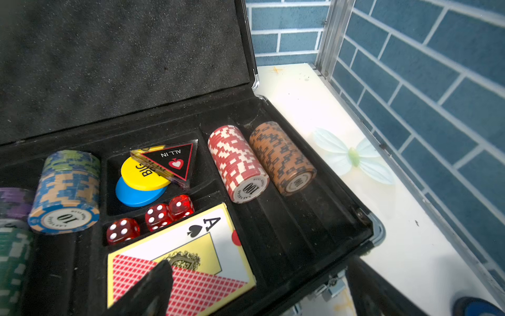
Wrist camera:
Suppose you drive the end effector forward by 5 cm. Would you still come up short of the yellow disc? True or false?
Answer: true
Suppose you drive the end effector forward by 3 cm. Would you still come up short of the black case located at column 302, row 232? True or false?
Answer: true
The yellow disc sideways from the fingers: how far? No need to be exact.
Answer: That's 11 cm left.
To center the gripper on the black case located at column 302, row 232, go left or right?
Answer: Right, no doubt.
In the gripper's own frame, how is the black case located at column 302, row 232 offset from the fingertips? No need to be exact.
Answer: The gripper should go 4 cm right, 4 cm down and 5 cm forward.
